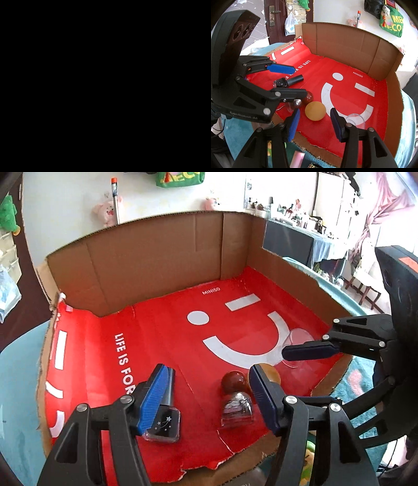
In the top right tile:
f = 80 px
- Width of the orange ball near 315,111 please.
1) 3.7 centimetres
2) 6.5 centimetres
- 1
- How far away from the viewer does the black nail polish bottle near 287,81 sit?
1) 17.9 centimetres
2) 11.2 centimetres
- 1
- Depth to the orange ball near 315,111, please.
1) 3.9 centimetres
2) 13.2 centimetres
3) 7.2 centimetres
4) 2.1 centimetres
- 2
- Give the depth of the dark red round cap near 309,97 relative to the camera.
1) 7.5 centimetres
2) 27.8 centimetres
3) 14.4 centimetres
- 3
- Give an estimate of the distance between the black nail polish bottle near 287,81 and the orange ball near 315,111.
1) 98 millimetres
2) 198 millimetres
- 1
